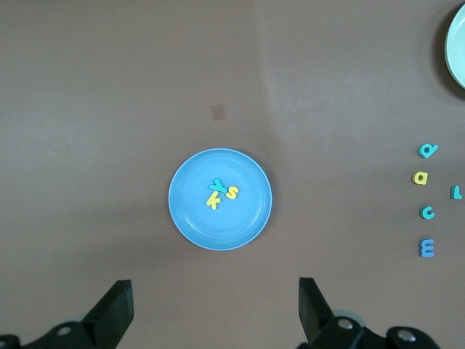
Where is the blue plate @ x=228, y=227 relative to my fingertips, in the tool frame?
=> 0.3 centimetres to the left, then 7.1 centimetres down, then 39.1 centimetres forward
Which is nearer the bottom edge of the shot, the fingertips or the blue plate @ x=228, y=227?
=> the fingertips
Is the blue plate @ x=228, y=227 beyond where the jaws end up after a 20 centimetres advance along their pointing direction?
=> yes
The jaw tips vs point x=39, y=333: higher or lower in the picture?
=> higher
